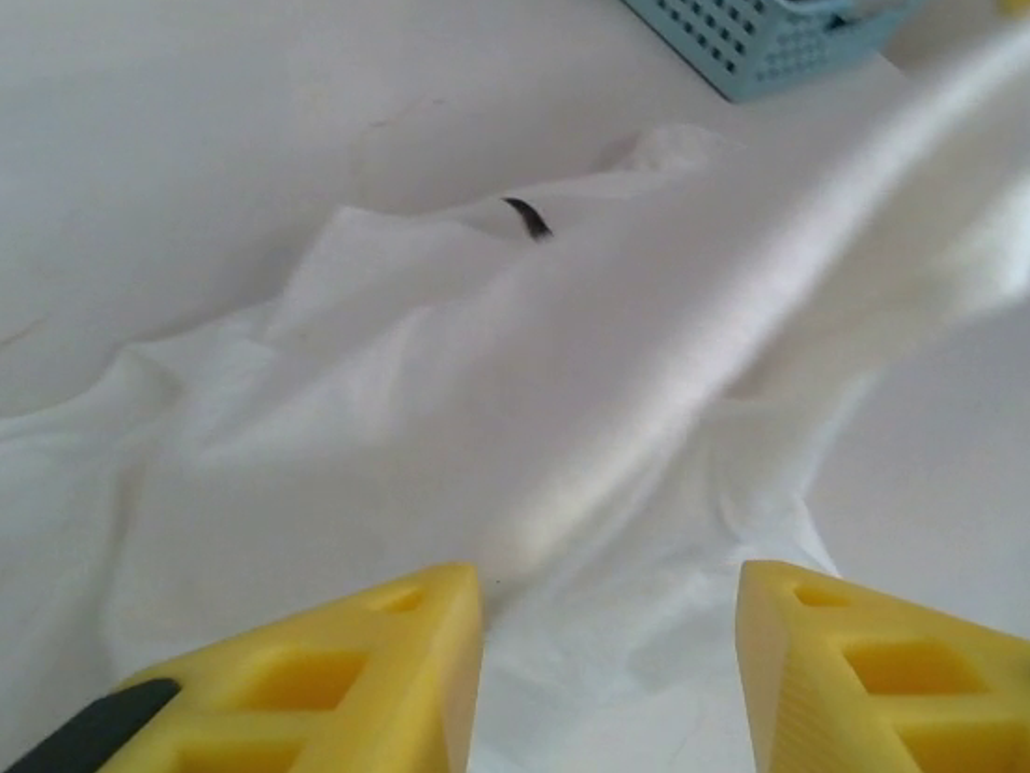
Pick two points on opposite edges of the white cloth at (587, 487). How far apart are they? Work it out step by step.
Actual size ≈ 23.3 cm
Edges: (506, 206), (646, 691)
Apparent size = √((646 − 506)² + (691 − 206)²) = 505 px
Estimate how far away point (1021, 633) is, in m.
0.334
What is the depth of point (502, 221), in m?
0.374
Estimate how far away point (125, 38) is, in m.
0.383
